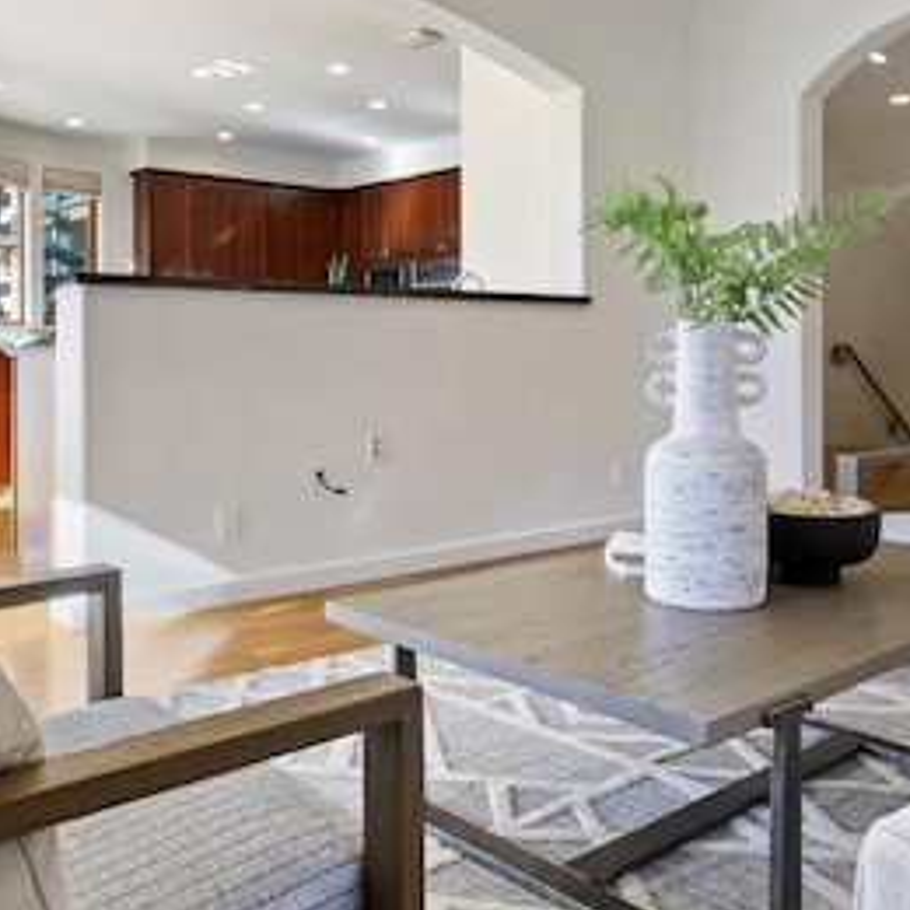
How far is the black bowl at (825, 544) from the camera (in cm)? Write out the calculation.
Opposite edges: (769, 549), (879, 547)
True size ≈ 21.3 cm
Apparent size = sqrt((879 - 769)^2 + (549 - 547)^2) = 110 px
Focal length ≈ 1060 px
Distance from the camera = focal length * true size / apparent size = 1060 * 21.3 / 110 = 205.3 cm
